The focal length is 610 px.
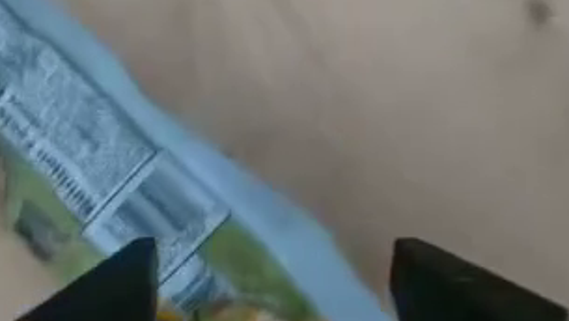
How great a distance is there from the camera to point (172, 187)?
12.0 centimetres

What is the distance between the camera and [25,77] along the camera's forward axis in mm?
119

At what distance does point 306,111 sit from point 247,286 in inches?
1.59

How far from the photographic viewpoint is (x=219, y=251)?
12.0 centimetres

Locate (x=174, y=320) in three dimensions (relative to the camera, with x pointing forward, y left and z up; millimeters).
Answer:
(121, 22, -32)

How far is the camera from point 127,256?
9.3 cm

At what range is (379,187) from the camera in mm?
133

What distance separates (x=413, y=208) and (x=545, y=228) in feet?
0.088

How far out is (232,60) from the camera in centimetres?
13.6

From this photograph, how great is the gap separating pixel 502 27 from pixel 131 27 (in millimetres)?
81

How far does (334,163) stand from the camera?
134 millimetres

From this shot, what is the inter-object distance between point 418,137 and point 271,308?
48mm

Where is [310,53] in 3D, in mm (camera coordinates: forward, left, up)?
(135, -5, 24)

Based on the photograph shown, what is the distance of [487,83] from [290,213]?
51 millimetres

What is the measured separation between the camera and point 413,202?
133mm

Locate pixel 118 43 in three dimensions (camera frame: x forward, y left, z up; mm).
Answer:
(137, 39, 27)

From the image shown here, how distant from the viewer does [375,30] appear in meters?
0.134

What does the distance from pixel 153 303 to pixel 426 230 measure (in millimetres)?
63
